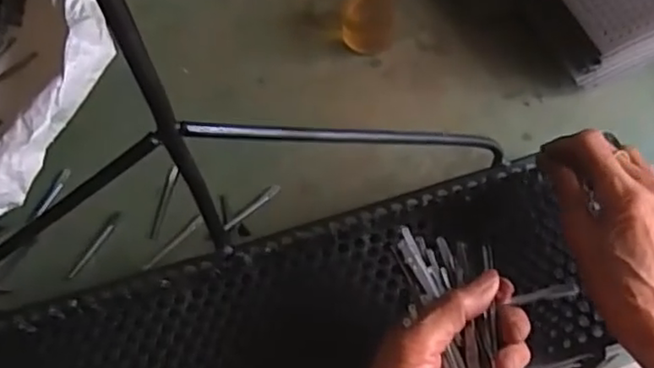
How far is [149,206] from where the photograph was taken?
1.820ft

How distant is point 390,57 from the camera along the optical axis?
611 millimetres

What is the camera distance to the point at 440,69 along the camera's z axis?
60.5cm

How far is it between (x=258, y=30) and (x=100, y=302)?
314 millimetres

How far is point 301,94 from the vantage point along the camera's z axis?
59.4 cm

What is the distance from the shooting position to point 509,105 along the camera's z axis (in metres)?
0.587

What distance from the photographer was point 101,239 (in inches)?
21.44

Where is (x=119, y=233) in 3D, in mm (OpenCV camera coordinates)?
(-176, 41, 549)

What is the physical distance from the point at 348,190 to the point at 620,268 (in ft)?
0.810

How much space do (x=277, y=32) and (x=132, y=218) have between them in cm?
22.9

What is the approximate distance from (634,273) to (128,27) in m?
0.302

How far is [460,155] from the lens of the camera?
1.836 ft

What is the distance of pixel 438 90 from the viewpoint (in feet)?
1.958

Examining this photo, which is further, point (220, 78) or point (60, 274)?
point (220, 78)

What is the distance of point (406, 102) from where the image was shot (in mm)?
593

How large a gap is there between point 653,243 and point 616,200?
0.103 feet

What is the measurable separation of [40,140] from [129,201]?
86mm

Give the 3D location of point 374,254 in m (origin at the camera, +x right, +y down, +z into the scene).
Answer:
(0.033, 0.048, 0.444)

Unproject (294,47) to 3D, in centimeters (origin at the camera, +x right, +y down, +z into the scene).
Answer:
(-3.2, -13.4, 61.9)
